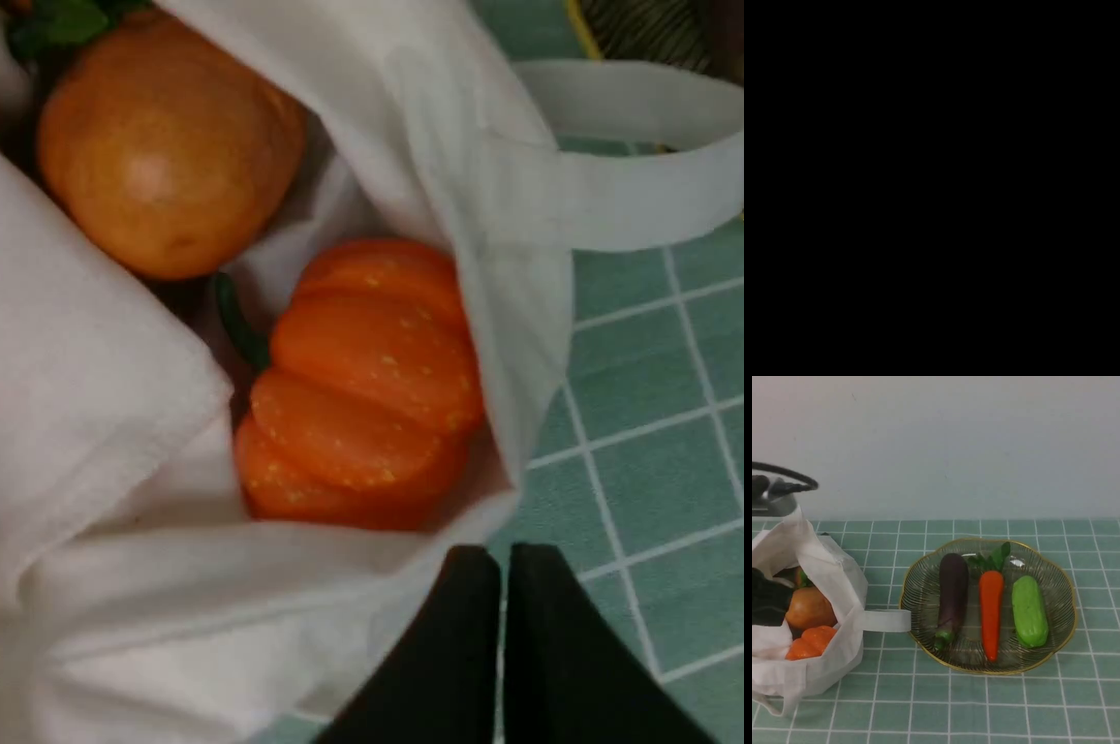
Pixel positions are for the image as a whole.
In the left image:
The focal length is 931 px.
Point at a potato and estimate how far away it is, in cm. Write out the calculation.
Pixel: (166, 145)
Endpoints: (97, 245), (232, 56)
Span in the image = √((232 − 97)² + (245 − 56)²) = 232 px
Real span ≈ 5.4 cm
Distance = focal length × real span / span in the image = 931 × 5.4 / 232 = 21.7 cm
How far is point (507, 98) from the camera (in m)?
0.219
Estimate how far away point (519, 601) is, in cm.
10.0
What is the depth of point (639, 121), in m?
0.274
